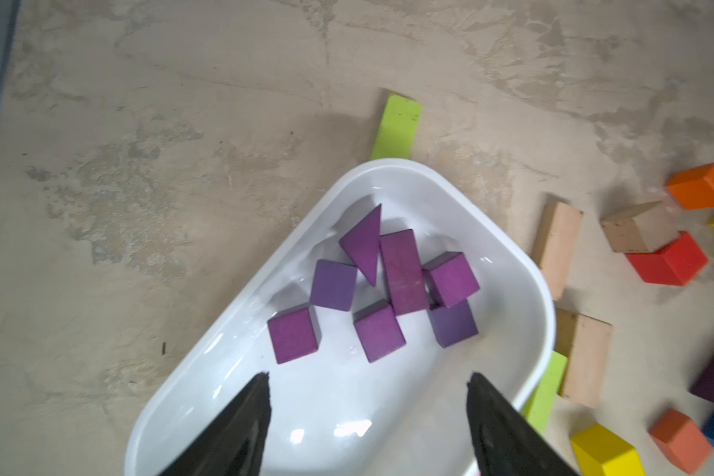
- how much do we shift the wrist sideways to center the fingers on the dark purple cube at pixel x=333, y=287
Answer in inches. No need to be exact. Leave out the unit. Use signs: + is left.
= 1
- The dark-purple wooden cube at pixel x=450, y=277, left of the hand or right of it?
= right
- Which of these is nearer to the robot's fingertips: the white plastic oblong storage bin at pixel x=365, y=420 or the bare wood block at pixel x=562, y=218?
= white plastic oblong storage bin
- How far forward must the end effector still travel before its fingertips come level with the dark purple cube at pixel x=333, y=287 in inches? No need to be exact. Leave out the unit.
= 4
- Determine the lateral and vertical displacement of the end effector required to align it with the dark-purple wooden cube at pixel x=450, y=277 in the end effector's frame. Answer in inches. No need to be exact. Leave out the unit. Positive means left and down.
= (-2, 1)
